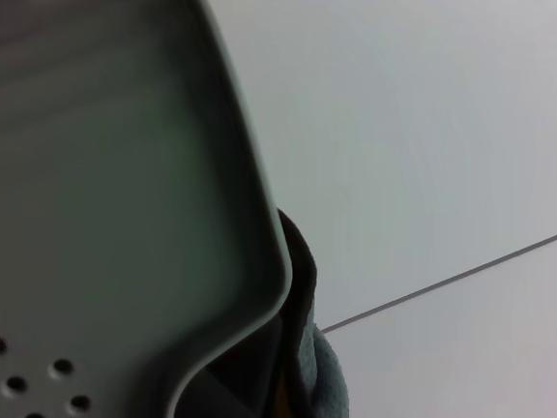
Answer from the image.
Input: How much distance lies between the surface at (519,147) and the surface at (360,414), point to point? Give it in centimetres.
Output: 25.9 cm
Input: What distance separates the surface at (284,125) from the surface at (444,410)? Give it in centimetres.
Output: 28.6 cm
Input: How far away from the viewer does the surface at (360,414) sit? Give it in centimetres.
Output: 50.5 cm
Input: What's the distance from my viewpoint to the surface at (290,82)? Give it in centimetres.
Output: 44.4 cm
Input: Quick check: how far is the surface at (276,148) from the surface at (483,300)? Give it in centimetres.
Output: 22.4 cm
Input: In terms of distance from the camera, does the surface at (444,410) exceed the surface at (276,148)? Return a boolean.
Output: True
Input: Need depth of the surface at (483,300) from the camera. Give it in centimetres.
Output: 51.1 cm
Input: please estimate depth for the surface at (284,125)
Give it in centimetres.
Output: 44.8 cm
